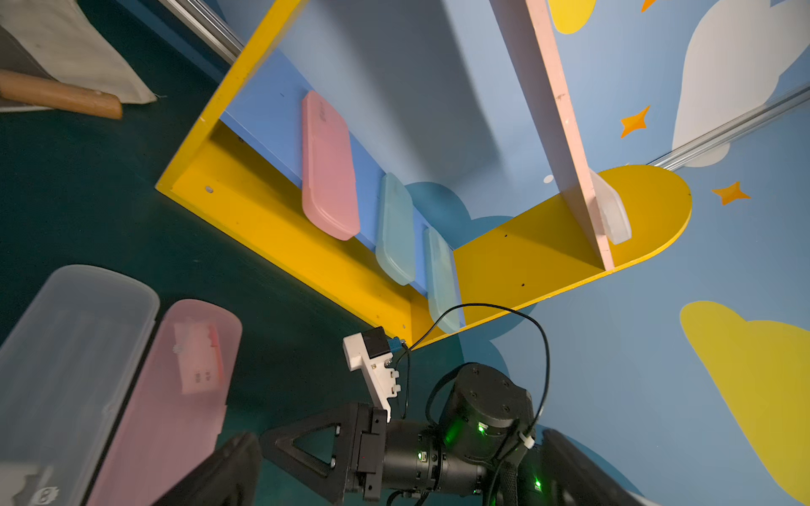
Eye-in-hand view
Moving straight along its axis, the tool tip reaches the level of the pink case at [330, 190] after 27.0 cm.
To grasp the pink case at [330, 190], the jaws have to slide left.
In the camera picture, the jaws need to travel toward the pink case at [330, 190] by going up.
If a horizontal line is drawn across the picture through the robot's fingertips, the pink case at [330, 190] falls above it.
